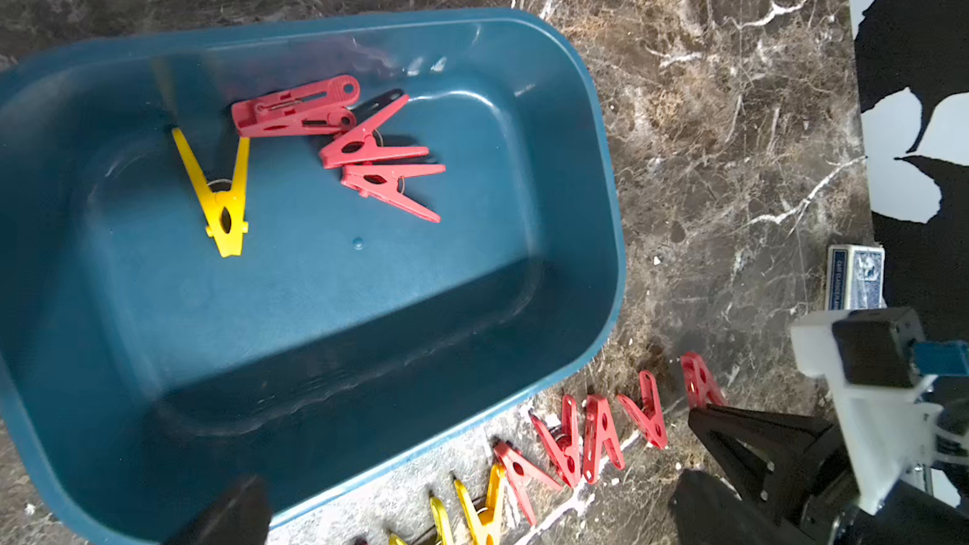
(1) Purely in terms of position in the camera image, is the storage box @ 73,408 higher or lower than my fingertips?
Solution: The storage box @ 73,408 is higher in the camera image.
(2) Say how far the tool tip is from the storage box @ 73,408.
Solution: It measures 5.7 in.
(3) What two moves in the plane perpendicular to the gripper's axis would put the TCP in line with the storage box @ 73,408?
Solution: Go 5.3 in to the left and 0.9 in down.
